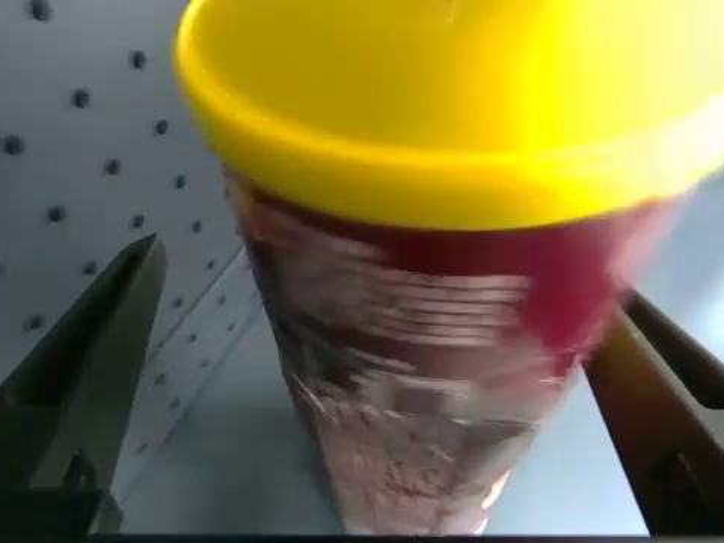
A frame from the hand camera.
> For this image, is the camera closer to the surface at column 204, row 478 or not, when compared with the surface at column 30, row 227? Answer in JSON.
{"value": false}
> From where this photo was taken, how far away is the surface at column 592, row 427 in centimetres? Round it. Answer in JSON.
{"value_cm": 24}
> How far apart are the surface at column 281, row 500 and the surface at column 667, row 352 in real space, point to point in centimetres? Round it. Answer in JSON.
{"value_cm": 18}
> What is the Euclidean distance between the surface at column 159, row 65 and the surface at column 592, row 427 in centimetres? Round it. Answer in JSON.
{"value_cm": 24}
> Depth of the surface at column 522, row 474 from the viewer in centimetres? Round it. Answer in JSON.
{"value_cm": 23}
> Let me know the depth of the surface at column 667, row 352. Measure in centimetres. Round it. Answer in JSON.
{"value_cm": 9}
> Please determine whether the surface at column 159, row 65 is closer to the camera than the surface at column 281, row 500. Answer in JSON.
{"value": true}
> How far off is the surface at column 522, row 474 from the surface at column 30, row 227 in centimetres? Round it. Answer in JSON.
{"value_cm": 22}
